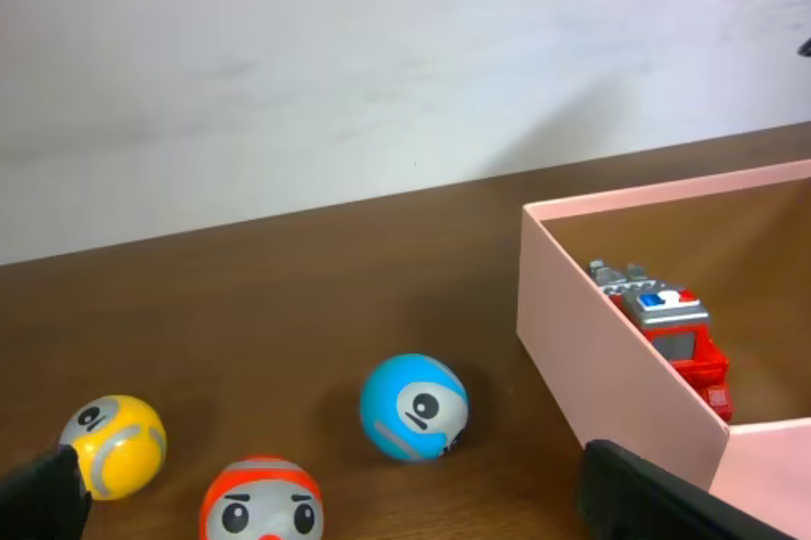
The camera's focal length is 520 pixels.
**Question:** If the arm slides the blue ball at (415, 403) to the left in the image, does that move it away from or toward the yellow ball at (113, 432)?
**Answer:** Toward

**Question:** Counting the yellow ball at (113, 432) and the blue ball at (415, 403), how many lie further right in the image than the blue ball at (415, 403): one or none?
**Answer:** None

